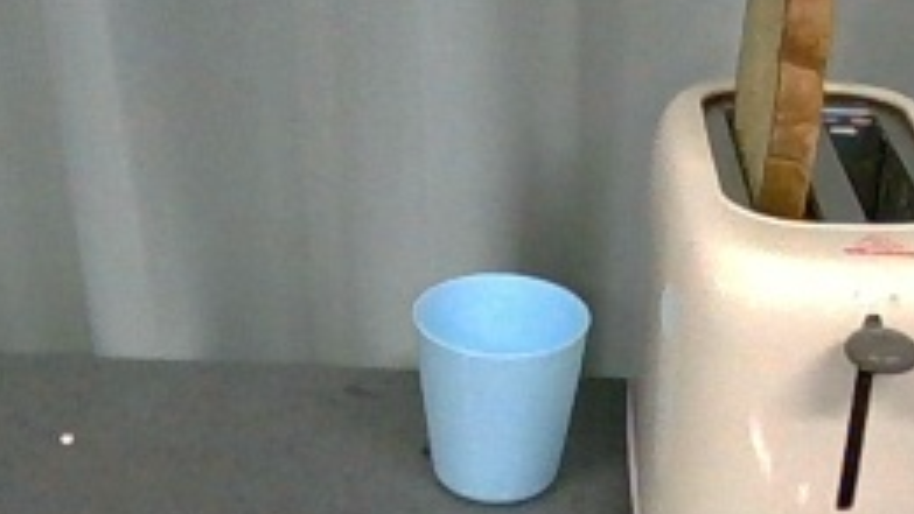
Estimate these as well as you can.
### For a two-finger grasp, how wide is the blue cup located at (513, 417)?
67 millimetres

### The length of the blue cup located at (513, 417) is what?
103 millimetres

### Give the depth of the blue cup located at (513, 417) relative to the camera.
598 millimetres

